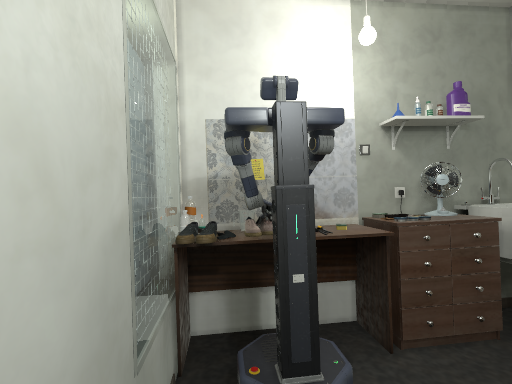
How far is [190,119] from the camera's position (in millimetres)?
2045

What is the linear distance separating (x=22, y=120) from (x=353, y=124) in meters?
2.13

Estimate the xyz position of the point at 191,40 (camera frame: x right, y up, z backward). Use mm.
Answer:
(-471, 1107, -2052)

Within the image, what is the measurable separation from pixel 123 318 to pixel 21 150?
0.57 meters

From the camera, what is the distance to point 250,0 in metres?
2.11

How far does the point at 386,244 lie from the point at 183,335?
1.35 m

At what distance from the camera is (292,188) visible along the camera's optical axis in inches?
44.50

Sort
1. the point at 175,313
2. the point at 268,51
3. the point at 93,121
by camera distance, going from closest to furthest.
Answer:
the point at 93,121 → the point at 175,313 → the point at 268,51

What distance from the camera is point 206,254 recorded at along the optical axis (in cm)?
199.9

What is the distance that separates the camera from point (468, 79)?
7.576 feet

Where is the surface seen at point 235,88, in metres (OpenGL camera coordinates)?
(-0.152, 0.768, -2.086)

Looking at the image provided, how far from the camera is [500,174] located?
91.89 inches

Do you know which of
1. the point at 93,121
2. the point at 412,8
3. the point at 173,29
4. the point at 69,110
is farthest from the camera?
the point at 412,8

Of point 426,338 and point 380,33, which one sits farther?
point 380,33

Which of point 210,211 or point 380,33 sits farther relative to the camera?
point 380,33

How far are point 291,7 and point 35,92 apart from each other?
219.0cm

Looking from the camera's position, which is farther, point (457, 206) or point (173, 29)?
point (457, 206)

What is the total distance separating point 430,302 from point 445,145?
126.9cm

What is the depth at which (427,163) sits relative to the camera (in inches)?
88.93

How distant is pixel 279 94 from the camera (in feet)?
4.30

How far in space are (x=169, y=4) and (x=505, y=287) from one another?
10.901 feet

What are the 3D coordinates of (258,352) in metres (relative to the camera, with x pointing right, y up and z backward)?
(0.012, -0.769, -1.345)

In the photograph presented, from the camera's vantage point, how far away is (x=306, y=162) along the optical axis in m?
1.15
